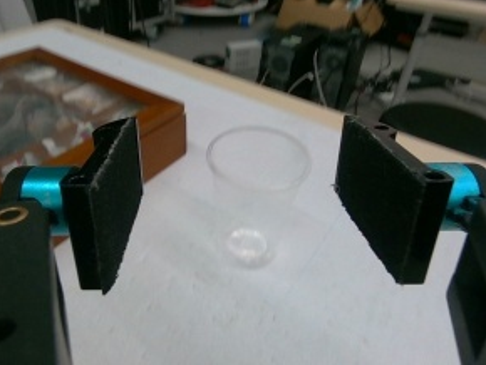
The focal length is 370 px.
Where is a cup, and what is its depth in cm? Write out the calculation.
Position in the image: (257, 156)
Edge pixels: (227, 253), (269, 128)
Size in pixels = sqrt((269 - 227)^2 + (253 - 128)^2) = 132 px
Real size ≈ 9.9 cm
Distance from the camera = focal length * real size / size in pixels = 370 * 9.9 / 132 = 27.8 cm
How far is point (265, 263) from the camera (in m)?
0.284
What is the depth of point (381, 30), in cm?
261.2
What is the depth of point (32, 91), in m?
0.398
